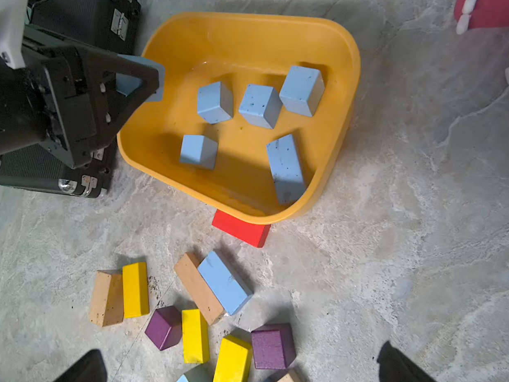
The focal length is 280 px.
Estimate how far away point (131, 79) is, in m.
0.23
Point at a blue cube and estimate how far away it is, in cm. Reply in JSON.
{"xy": [260, 107], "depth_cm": 27.5}
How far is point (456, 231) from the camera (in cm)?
21.7
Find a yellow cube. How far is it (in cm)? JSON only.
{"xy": [235, 354], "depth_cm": 26.8}
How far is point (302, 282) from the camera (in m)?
0.27
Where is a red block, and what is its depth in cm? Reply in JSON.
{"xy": [248, 232], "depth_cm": 28.2}
